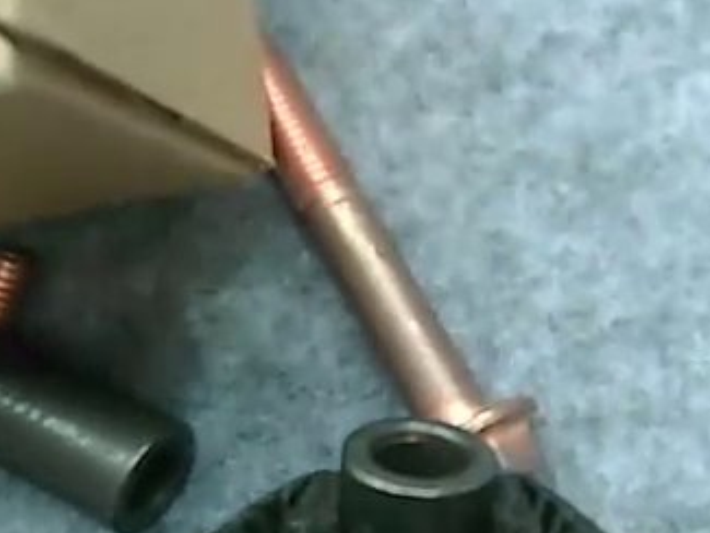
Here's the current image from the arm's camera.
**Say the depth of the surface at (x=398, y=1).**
About 148 millimeters.

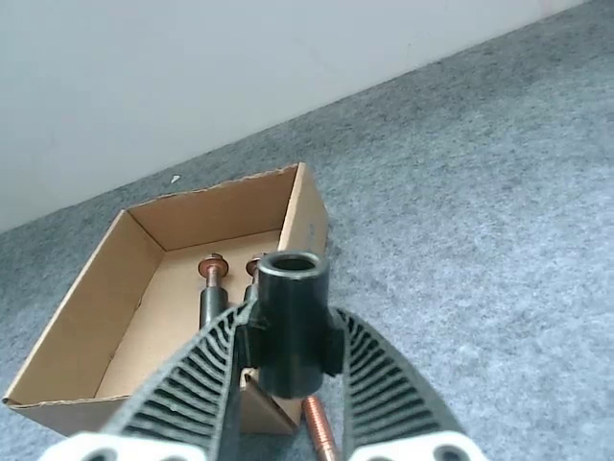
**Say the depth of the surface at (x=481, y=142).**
About 316 millimeters.

